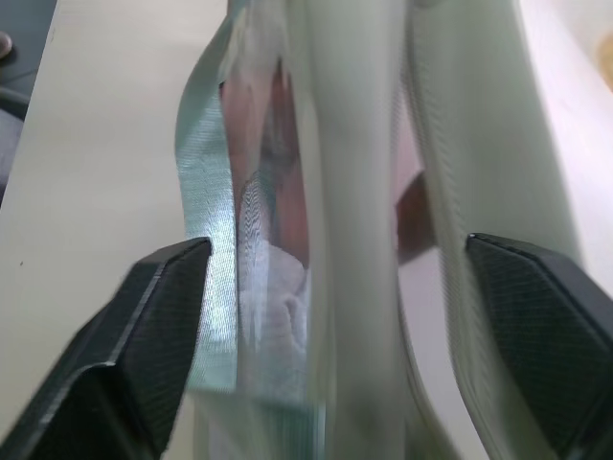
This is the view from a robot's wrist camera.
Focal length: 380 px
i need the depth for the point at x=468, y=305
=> Approximately 9.7 cm
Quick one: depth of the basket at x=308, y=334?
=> No basket in this image
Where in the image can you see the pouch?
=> x=355, y=230
